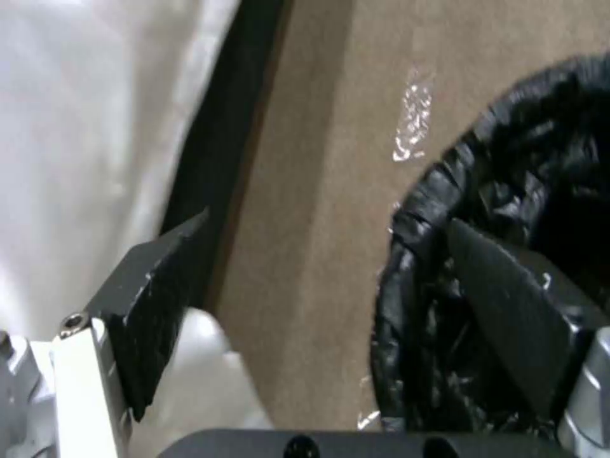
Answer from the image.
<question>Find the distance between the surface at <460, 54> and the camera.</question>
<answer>52.7 centimetres</answer>
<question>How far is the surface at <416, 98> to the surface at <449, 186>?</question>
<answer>39.9 centimetres</answer>
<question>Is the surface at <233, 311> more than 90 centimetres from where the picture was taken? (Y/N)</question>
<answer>N</answer>
